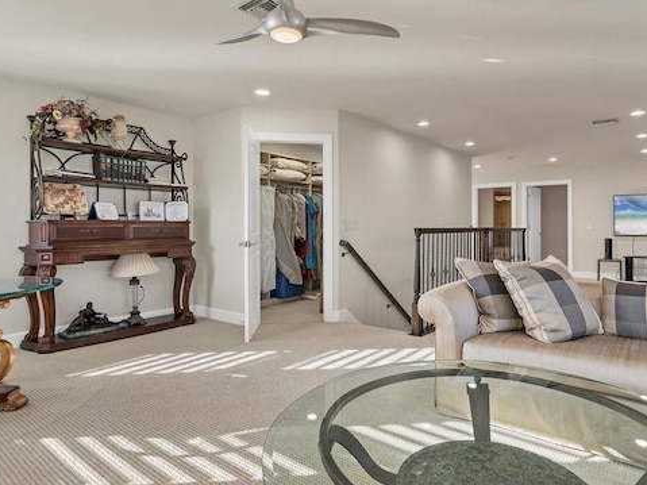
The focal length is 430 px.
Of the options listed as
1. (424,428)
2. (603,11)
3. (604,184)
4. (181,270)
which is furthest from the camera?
(604,184)

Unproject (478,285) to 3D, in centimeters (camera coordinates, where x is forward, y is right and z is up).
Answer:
(228, 85, -24)

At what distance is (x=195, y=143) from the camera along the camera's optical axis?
5309 mm

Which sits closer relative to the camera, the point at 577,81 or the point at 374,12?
the point at 374,12

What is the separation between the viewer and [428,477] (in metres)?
1.08

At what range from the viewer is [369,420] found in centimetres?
144

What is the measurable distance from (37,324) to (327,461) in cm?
369

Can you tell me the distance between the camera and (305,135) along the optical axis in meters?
4.74

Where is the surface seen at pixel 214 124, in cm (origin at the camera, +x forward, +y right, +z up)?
(509, -126, 136)

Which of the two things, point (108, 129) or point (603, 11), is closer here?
point (603, 11)

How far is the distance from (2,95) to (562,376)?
4.78 meters

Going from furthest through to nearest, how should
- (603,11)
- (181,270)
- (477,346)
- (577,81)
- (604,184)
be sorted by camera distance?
1. (604,184)
2. (181,270)
3. (577,81)
4. (603,11)
5. (477,346)

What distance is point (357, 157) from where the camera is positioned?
4.98 meters

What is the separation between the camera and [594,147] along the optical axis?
263 inches

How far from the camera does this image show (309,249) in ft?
21.1

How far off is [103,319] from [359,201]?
2965mm

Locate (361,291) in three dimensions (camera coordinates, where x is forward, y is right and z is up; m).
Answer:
(5.00, 0.46, -0.58)

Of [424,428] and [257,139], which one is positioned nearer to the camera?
[424,428]

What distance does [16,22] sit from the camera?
291cm

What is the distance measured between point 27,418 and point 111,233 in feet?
6.69

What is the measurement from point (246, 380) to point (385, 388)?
1560 mm

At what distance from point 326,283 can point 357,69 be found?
2.23 m

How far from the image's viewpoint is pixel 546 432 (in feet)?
4.62
